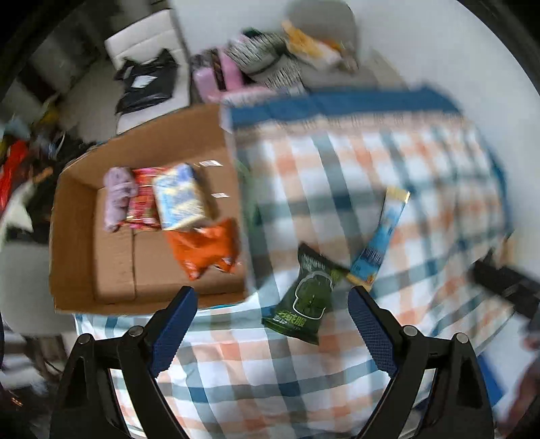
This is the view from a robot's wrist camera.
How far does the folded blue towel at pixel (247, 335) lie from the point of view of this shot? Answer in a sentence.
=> I can't find the folded blue towel in this picture.
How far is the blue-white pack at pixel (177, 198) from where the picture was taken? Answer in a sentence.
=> The range from the camera to the blue-white pack at pixel (177, 198) is 0.269 metres.
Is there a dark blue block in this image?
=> No
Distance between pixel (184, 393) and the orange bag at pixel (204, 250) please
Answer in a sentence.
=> The estimated distance from the orange bag at pixel (204, 250) to pixel (184, 393) is 0.249 metres.
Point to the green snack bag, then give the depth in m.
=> (307, 297), 0.251 metres
